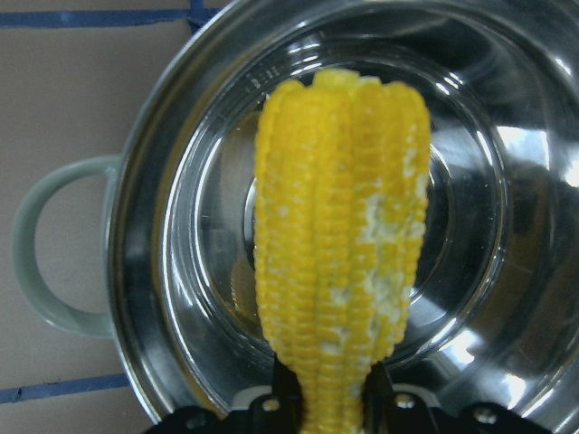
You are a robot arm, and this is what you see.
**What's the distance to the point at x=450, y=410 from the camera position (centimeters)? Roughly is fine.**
~23 centimeters

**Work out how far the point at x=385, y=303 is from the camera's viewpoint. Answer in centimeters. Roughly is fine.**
~12 centimeters

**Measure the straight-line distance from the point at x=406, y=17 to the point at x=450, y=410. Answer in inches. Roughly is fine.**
~8 inches

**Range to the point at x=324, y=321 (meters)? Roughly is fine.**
~0.12 meters

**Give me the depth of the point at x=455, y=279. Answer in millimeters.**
~270 millimeters

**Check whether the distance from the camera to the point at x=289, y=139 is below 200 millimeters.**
Yes

